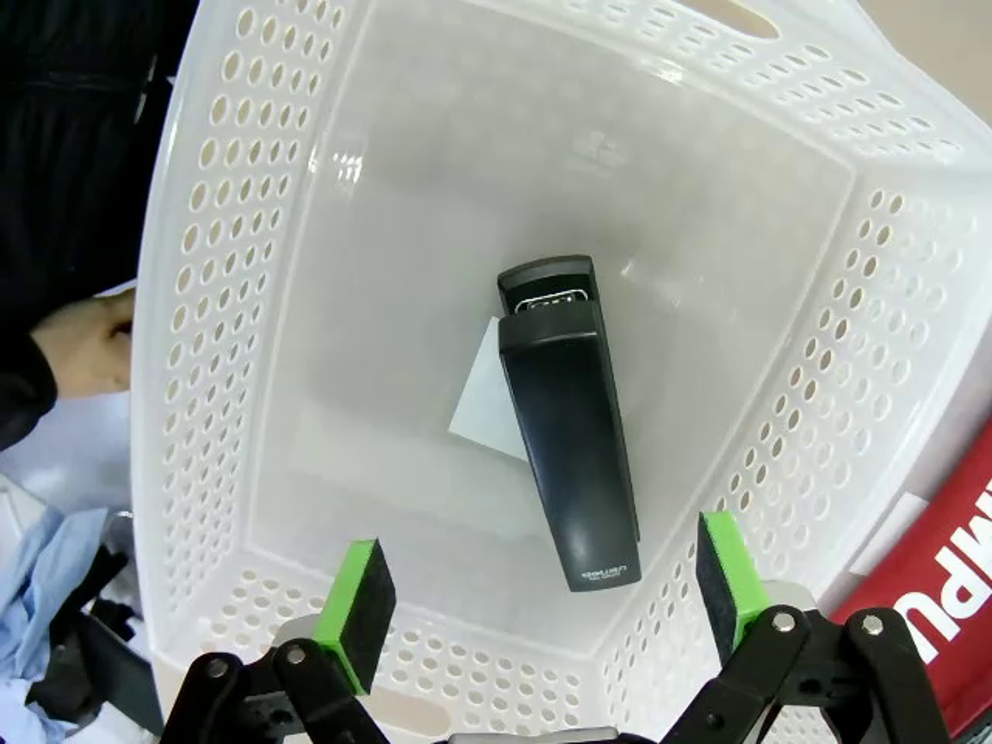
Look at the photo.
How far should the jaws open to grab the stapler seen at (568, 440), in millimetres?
I'd put it at 29 mm.

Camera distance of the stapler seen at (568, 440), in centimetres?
Depth: 16.1 cm.

